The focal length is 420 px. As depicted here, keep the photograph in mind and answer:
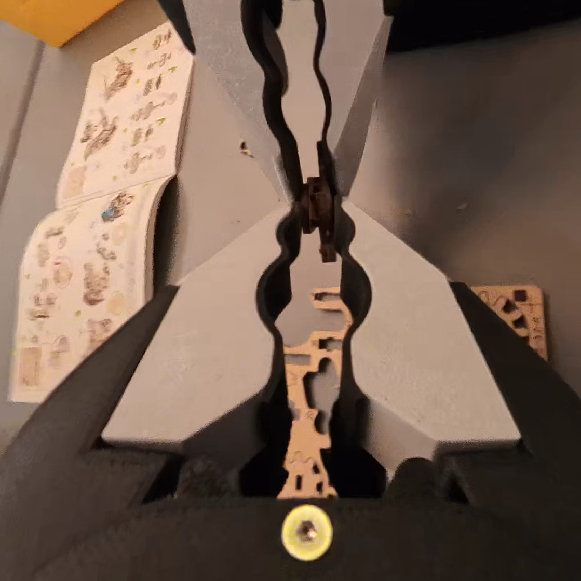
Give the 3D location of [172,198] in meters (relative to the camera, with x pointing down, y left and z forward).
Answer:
(-0.064, 0.078, 0.284)

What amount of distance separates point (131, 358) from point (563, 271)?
147mm

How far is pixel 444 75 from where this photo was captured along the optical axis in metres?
0.188

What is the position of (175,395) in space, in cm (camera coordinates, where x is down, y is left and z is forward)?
(1.7, 1.9, 7.5)

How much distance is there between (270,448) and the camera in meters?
0.199

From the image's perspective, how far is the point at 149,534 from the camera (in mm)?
55

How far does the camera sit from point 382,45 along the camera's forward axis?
0.123m

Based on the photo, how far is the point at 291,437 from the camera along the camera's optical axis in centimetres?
19.6

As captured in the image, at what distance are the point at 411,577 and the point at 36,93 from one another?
55.4 cm

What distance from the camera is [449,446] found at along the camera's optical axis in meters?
0.065

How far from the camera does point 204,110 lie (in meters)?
0.286

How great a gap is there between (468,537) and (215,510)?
31 millimetres

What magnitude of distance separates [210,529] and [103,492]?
18mm

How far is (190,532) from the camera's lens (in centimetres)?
5.5

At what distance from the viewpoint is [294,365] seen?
20.0 cm

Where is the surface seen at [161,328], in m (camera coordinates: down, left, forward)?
(0.007, 0.025, 0.088)
